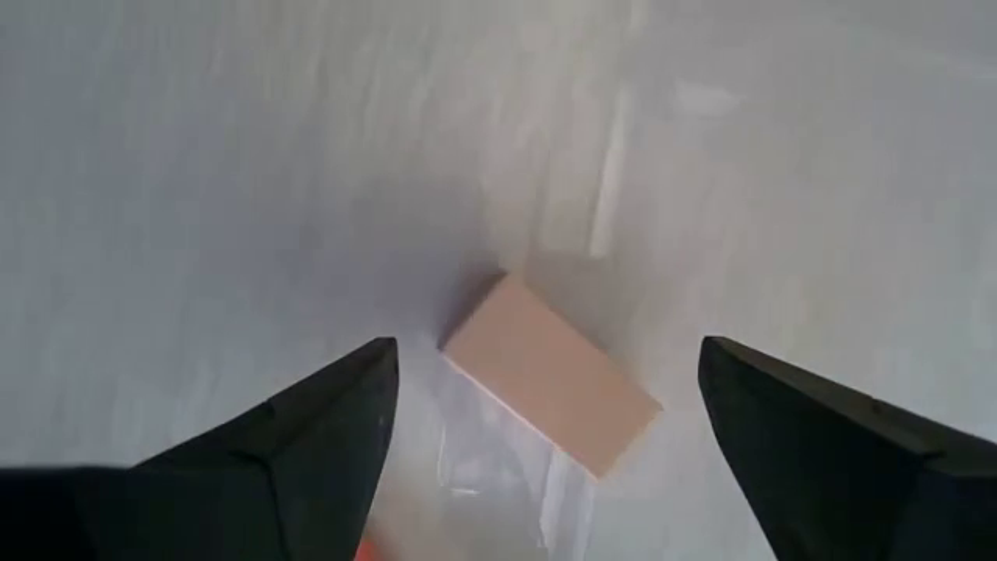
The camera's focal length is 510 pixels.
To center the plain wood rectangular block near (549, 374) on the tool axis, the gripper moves 0 centimeters to the right and 2 centimeters down.
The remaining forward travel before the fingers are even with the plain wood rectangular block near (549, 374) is 3 centimeters.
